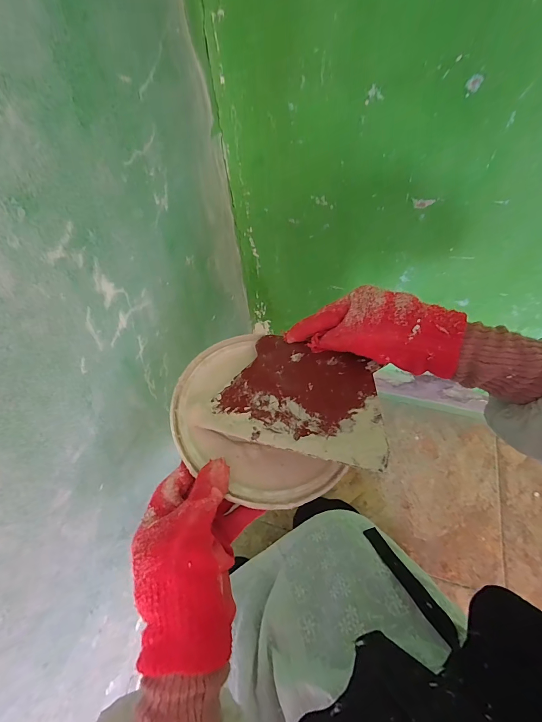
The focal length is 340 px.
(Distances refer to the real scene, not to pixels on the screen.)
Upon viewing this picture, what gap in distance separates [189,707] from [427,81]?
63.7cm

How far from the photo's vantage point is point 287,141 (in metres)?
0.519

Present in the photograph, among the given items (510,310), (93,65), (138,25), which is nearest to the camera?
(93,65)

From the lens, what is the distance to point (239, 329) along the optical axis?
77.4 centimetres

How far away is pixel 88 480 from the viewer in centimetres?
40.3

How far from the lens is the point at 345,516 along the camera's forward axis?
672mm

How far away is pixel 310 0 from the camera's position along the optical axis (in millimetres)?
390

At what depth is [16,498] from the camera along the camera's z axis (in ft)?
1.022

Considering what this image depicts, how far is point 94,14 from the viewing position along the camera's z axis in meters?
0.285

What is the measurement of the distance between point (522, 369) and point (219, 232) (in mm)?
486

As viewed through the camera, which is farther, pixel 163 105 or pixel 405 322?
pixel 163 105

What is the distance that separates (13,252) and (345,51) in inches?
17.13

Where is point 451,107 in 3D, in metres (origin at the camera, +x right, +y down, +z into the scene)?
(0.225, -0.317, 0.430)

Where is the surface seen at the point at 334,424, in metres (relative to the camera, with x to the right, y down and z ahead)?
(0.051, 0.051, 0.276)

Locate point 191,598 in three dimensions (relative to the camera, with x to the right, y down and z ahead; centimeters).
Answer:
(-5.2, 15.4, 22.3)

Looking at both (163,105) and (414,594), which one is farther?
(414,594)

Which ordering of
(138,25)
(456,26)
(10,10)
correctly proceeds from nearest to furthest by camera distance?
1. (10,10)
2. (138,25)
3. (456,26)

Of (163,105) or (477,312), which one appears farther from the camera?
(477,312)

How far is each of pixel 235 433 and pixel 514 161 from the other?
1.688 ft

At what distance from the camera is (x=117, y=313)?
387mm

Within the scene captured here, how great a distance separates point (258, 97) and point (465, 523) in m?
0.920

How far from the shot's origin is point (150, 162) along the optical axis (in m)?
0.390

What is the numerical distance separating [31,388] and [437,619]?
56.3cm
